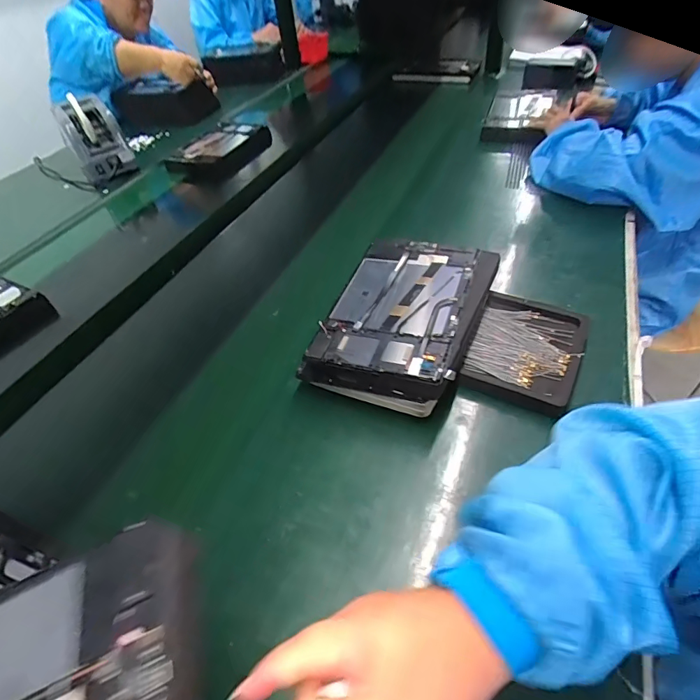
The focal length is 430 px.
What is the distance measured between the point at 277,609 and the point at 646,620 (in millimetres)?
259

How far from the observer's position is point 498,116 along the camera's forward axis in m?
0.967

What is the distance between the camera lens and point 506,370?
487mm

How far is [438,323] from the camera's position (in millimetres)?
478

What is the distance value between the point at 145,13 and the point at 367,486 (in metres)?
1.502

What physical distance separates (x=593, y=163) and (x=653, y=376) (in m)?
0.908

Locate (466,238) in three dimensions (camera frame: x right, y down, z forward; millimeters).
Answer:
(302, -290, 1118)

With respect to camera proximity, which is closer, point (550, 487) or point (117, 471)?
point (550, 487)

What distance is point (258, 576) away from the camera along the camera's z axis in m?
0.366

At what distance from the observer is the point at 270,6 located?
2188 mm

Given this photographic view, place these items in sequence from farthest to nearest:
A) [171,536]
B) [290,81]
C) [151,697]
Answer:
[290,81] → [171,536] → [151,697]

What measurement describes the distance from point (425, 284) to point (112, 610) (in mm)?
442

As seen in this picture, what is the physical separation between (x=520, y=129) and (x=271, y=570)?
0.970 meters

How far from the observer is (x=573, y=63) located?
1013mm

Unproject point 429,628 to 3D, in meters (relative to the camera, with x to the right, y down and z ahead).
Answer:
(0.037, 0.131, 0.203)

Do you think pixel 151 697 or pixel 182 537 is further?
pixel 182 537

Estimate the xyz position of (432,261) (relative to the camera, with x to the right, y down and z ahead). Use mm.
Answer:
(108, -116, 567)

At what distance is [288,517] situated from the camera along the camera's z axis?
0.406 m

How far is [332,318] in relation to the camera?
0.508m

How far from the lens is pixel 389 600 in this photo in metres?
0.218

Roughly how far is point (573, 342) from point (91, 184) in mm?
1086

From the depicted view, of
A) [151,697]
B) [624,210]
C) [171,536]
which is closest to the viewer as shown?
[151,697]

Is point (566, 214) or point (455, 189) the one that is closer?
point (566, 214)
